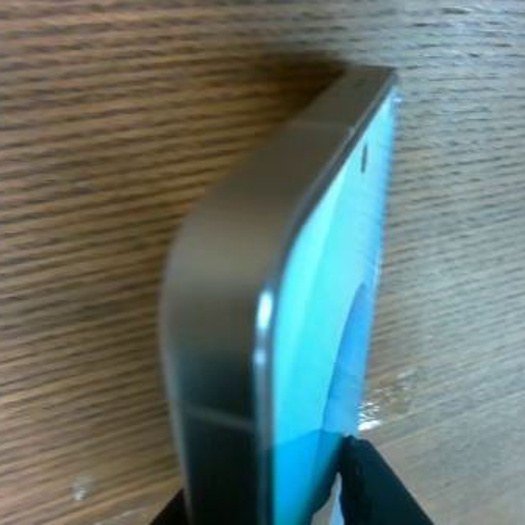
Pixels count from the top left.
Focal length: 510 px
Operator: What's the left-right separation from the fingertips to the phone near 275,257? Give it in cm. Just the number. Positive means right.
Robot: -0.2
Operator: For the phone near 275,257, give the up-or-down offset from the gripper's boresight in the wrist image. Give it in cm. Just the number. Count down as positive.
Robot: -5.2
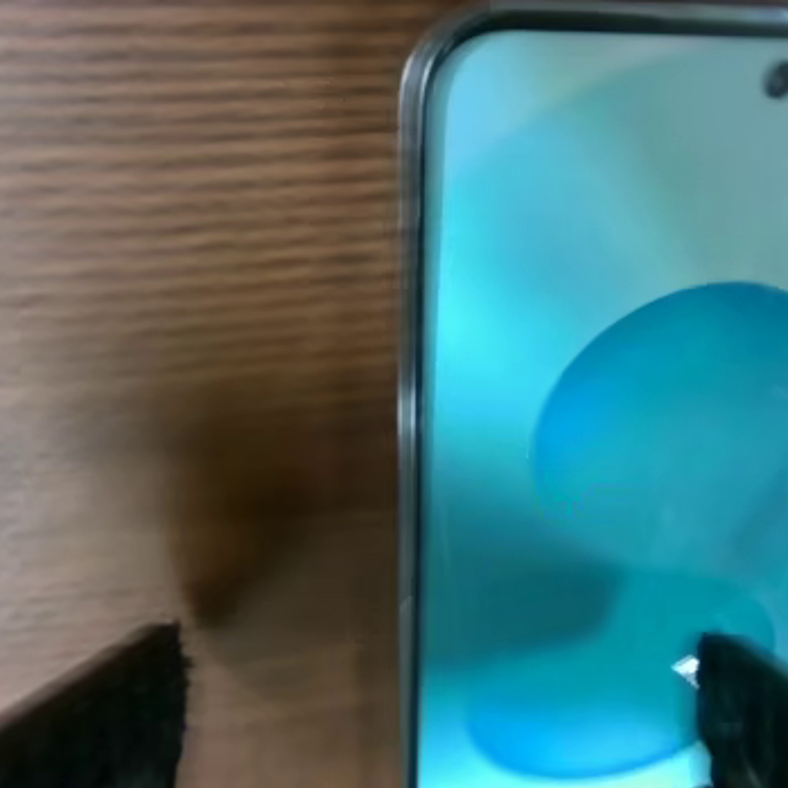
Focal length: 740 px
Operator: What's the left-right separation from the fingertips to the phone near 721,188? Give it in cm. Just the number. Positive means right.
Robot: +2.8
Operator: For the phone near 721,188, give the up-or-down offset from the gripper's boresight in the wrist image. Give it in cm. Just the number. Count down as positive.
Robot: -5.9
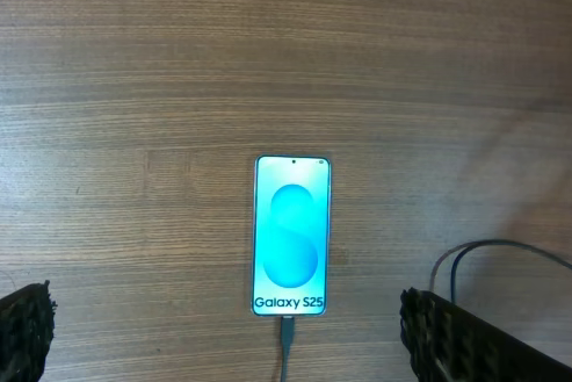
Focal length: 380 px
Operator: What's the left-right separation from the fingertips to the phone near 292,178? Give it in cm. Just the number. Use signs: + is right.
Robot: +5.3
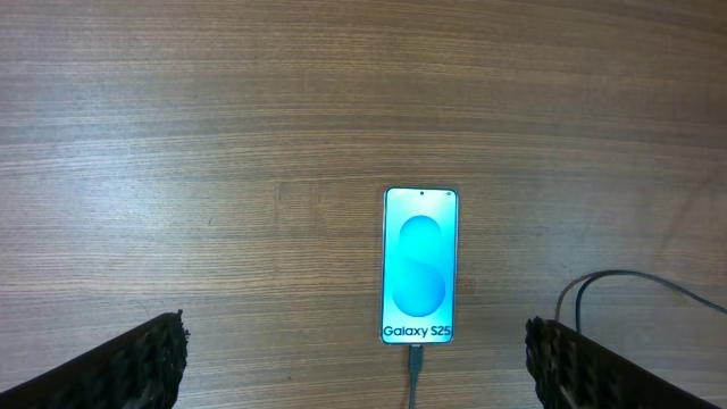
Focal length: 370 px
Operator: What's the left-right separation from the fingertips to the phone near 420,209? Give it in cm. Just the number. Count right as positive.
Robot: +5.3
